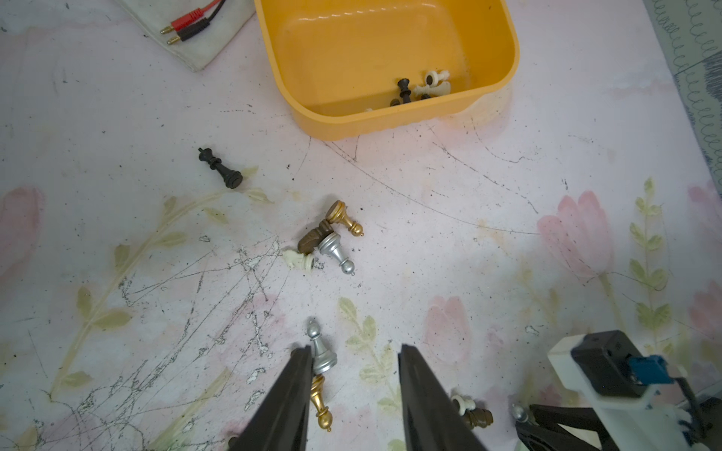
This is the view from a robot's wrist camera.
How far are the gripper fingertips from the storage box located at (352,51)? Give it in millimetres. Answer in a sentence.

The distance from the fingertips to the storage box located at (352,51) is 304mm.

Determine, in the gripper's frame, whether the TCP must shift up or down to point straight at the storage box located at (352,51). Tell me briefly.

Go up.

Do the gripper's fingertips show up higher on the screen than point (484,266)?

No.

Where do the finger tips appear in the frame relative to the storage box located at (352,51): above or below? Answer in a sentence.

The finger tips appear below the storage box located at (352,51) in the frame.

